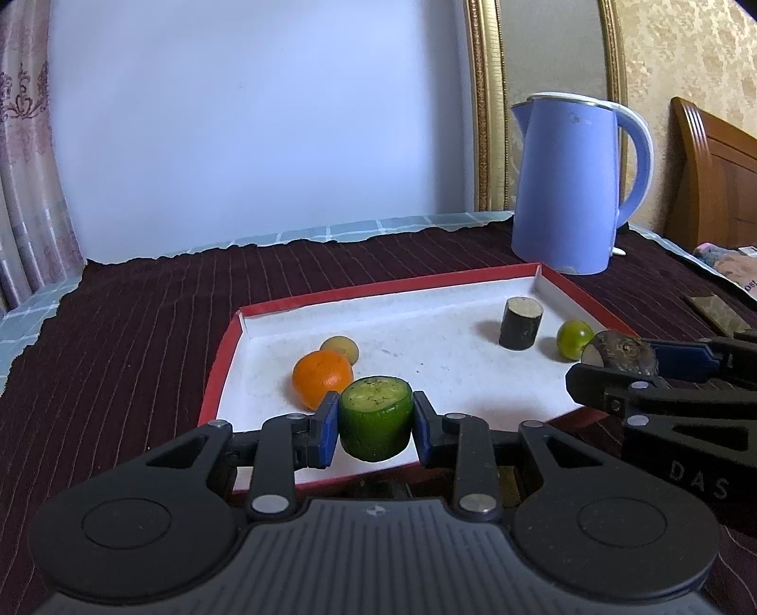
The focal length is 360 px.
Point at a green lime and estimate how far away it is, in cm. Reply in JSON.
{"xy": [574, 338], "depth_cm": 24.8}
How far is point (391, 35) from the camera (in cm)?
63.0
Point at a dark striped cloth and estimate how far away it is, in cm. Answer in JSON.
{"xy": [141, 322], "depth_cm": 36.5}
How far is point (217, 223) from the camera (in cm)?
85.0
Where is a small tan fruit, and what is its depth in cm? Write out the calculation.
Pixel: (339, 349)
Opposite edges: (326, 340), (359, 355)
Size in pixels = √((359 − 326)² + (355 − 340)²) = 36 px
Actual size ≈ 2.8 cm
Distance from the camera = focal length × actual size ÷ size in pixels = 360 × 2.8 ÷ 36 = 28.0 cm
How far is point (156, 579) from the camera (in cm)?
3.5
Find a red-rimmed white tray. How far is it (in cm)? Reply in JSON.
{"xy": [378, 290], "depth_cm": 32.8}
